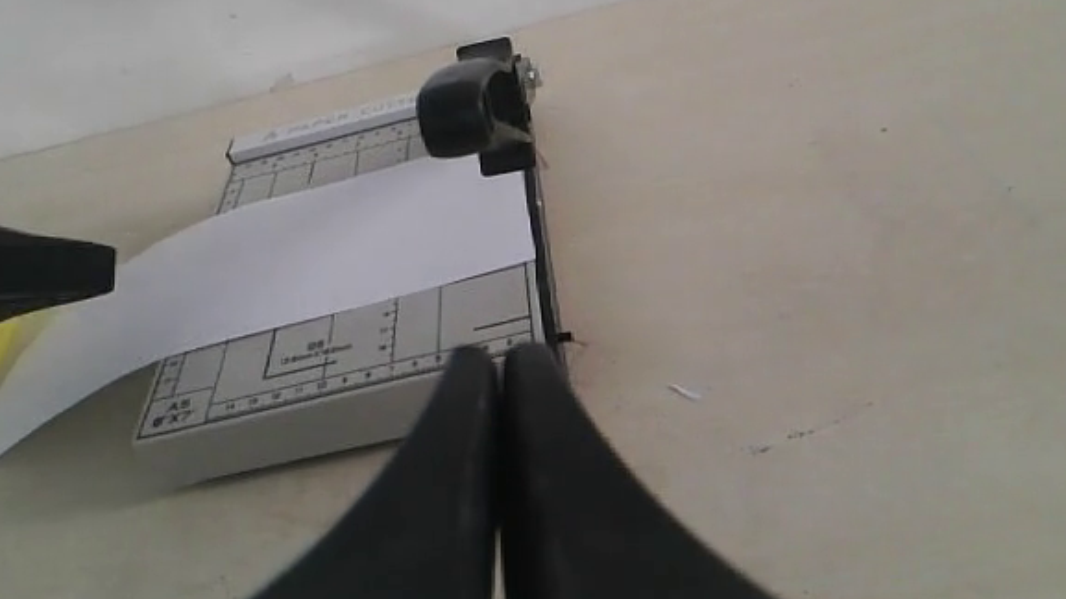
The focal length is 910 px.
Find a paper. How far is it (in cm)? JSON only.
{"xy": [418, 224], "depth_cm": 44.7}
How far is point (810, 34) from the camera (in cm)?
55.8
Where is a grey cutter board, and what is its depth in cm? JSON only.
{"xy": [340, 381], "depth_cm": 37.5}
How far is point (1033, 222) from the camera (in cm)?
39.2
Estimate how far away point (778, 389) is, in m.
0.359
